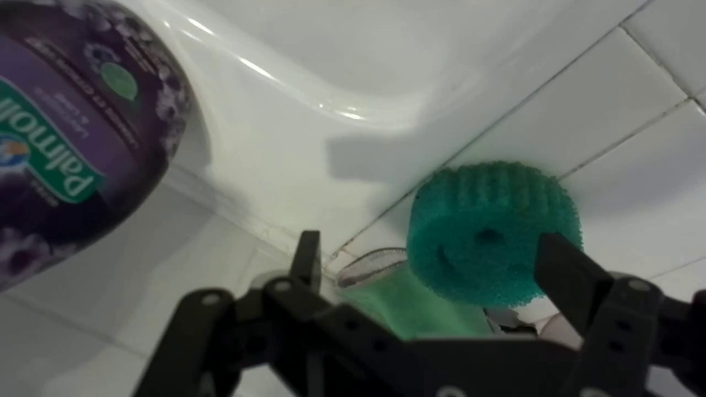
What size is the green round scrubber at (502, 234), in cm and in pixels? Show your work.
Real span ≈ 9.1 cm
Opposite edges: (408, 234), (580, 234)
Apparent span = 580 - 408 = 172 px
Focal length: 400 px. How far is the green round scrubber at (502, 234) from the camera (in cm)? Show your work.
Distance from the camera = focal length * real span / apparent span = 400 * 9.1 / 172 = 21.2 cm
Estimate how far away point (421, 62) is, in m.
0.212
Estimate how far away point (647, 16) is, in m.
0.174
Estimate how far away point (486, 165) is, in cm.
23.6
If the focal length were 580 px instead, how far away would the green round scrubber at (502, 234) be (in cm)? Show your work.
Distance from the camera = focal length * real span / apparent span = 580 * 9.1 / 172 = 30.7 cm
